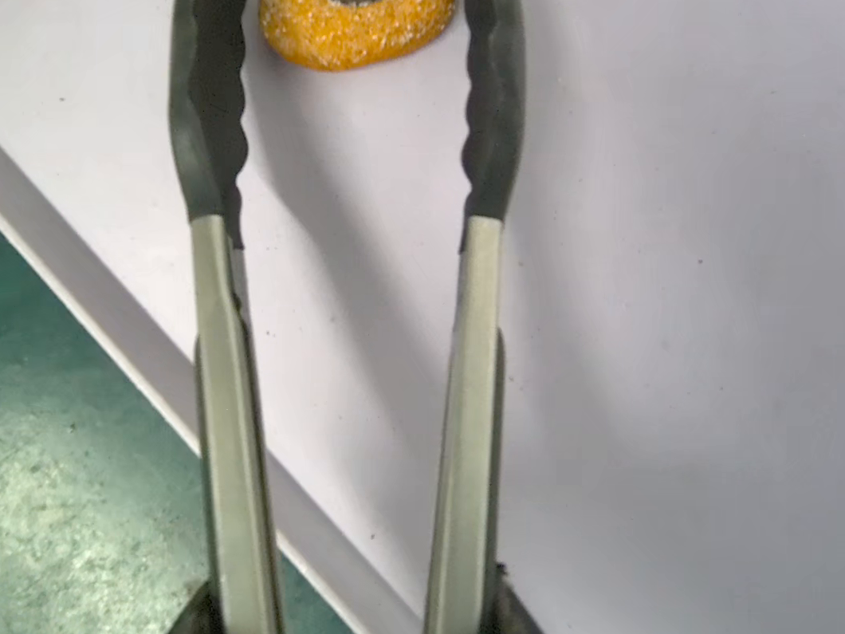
**After turning this image 90 degrees to the left, is the tray at <797, 549> in the bottom or top half?**
Top

**In normalised coordinates running from -1 at the right edge to +1 at the left edge, is the tray at <797, 549>'s horizontal coordinate negative or positive?**
Negative

